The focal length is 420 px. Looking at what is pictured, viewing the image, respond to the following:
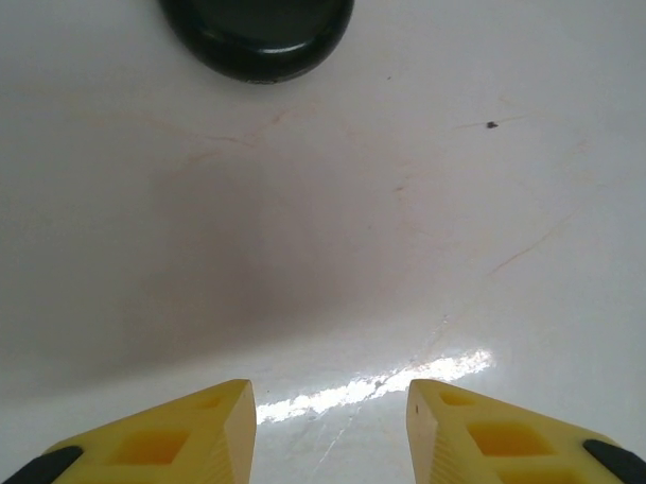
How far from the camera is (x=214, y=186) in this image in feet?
0.379

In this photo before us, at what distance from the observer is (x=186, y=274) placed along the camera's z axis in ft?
0.382

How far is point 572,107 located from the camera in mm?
142

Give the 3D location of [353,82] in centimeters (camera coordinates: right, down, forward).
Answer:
(0.9, -4.7, 12.2)

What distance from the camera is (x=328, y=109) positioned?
0.121m

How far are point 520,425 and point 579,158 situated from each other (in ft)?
0.369

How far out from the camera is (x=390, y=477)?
140mm

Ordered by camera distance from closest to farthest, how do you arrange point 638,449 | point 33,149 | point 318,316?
point 33,149, point 318,316, point 638,449

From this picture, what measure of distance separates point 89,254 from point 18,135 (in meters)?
0.033

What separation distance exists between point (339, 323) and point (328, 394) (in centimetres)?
2.3

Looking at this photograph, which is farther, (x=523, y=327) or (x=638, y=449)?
(x=638, y=449)

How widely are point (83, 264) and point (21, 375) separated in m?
0.033

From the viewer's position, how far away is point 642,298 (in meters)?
0.160

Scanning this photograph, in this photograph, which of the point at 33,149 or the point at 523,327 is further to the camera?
the point at 523,327

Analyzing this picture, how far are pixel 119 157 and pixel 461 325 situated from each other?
0.117 meters

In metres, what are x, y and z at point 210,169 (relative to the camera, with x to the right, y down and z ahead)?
(-0.031, -0.020, 0.115)

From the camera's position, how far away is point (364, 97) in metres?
0.123

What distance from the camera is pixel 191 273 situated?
0.383 feet

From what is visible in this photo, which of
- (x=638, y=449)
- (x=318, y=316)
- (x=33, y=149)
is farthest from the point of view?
(x=638, y=449)

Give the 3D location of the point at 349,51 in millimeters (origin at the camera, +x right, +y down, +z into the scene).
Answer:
(8, -55, 121)

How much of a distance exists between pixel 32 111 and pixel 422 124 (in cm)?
10.6

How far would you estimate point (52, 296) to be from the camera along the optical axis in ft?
0.356
